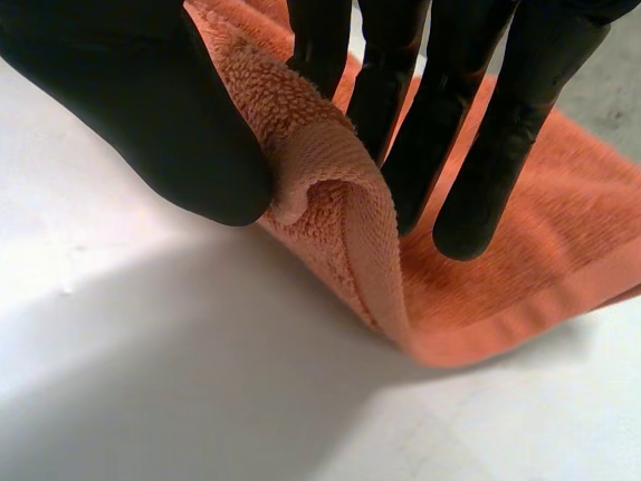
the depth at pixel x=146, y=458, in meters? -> 0.104m
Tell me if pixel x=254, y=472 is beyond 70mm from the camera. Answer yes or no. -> yes
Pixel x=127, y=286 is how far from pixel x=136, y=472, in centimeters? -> 5.6cm
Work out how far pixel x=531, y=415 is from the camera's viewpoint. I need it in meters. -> 0.175m
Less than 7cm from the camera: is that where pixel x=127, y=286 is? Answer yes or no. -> no
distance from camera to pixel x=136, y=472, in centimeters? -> 10.1cm
